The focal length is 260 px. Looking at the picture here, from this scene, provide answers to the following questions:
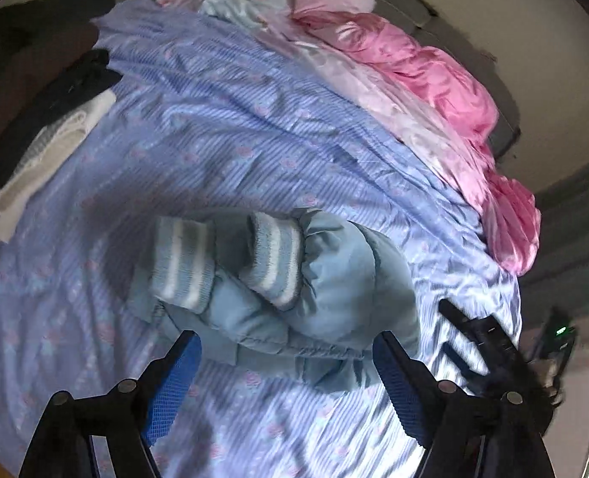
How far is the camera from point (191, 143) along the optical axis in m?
0.294

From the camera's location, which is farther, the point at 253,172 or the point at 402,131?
the point at 402,131

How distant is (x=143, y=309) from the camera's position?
193mm

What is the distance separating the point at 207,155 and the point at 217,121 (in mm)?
64

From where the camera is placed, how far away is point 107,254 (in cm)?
21.0

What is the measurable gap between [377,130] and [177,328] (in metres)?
0.467

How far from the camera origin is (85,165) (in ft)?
0.734

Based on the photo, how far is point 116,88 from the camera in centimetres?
26.9

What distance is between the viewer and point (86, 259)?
19.8 cm

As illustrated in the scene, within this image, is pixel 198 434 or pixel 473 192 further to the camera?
pixel 473 192

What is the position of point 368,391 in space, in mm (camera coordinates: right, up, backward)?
(97, -193, -285)

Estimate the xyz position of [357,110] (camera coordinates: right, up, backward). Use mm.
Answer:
(120, 248, -448)

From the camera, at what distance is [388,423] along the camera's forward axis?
0.280 m

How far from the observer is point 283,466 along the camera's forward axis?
0.207m

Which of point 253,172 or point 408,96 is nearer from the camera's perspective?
point 253,172

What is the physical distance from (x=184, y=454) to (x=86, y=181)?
1.013ft

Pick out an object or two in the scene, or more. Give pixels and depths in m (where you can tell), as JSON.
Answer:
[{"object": "light blue pants", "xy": [286, 282]}, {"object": "pink quilt", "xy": [417, 75], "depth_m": 0.514}, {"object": "striped floral bedsheet", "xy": [247, 126], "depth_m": 0.345}]

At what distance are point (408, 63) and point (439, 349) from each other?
0.638 m
